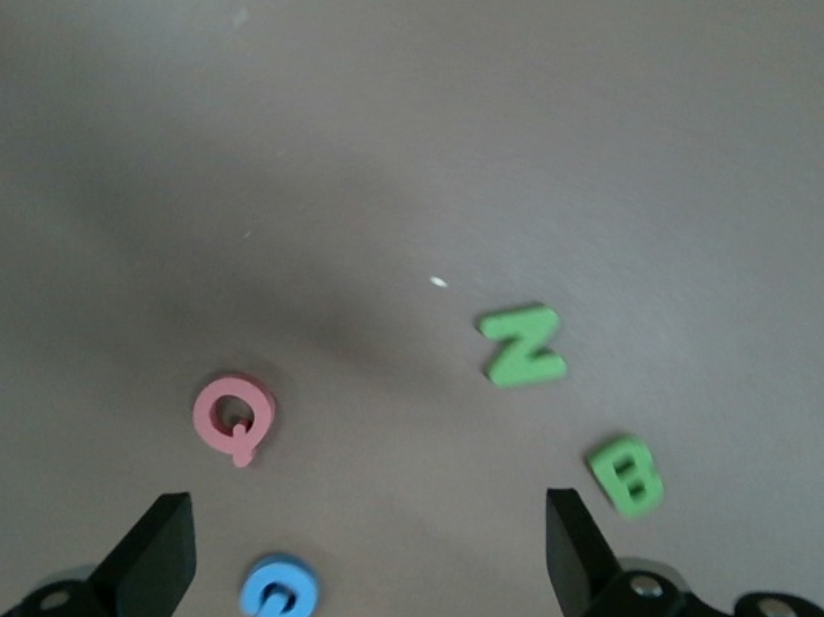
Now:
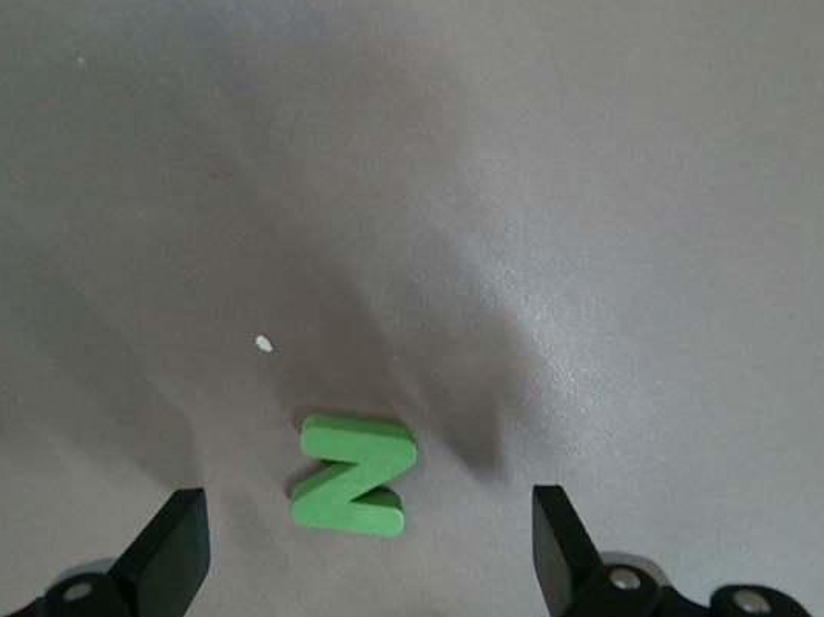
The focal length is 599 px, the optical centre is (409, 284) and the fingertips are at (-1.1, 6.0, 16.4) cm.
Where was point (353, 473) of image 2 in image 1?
[523, 343]
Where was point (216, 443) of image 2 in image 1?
[430, 354]
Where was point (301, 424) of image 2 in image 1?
[479, 325]
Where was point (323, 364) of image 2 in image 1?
[479, 283]
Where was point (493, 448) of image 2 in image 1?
[607, 304]
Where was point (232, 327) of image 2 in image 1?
[415, 279]
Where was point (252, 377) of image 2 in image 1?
[438, 305]
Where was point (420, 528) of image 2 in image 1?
[578, 365]
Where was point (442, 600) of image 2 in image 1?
[608, 412]
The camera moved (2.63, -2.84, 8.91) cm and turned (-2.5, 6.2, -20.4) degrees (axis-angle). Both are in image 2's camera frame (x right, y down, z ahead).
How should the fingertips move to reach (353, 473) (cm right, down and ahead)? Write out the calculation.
Match in image 1: (523, 343)
Lens distortion: small
With the camera's turn undone = (523, 343) rotated by (2.5, -6.2, 20.4) degrees = (435, 341)
Disparity in y = 341 - 473 = -132 px
Pixels from centre = 341 - 284 = 57 px
Depth = (focal length · move down - pixels from centre · move ahead) / disparity = (599 · (-2.84) - 57 · 8.91) / (-132) = (-1701.16 - 507.87) / (-132) = -2209.03 / (-132) = 16.7 cm
Right of the camera = (x - centre x) · depth / focal length = (353 - 409) · 16.7 / 599 = -1.6 cm
Down from the camera = (y - centre y) · depth / focal length = (473 - 284) · 16.7 / 599 = 5.3 cm
From the fingertips = (right, down, depth) - fingertips = (-1.6, 5.3, 16.7) - (-1.1, 6.0, 16.4) = (-0.5, -0.7, 0.3) cm
Would closing now pinch that exact spot? yes
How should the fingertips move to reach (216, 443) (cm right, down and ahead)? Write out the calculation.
Match in image 1: (430, 354)
Lens distortion: small
With the camera's turn undone = (430, 354) rotated by (2.5, -6.2, 20.4) degrees = (345, 320)
Disparity in x = 345 - 216 = 129 px
Pixels from centre = 345 - 409 = -64 px
Depth = (focal length · move right - pixels from centre · move ahead) / disparity = (599 · 2.63 - (-64) · 8.91) / 129 = (1575.37 - (-570.24)) / 129 = 2145.61 / 129 = 16.6 cm
Right of the camera = (x - centre x) · depth / focal length = (216 - 409) · 16.6 / 599 = -5.3 cm
Down from the camera = (y - centre y) · depth / focal length = (443 - 284) · 16.6 / 599 = 4.4 cm
From the fingertips = (right, down, depth) - fingertips = (-5.3, 4.4, 16.6) - (-1.1, 6.0, 16.4) = (-4.2, -1.6, 0.2) cm
Would closing now pinch that exact spot? maybe
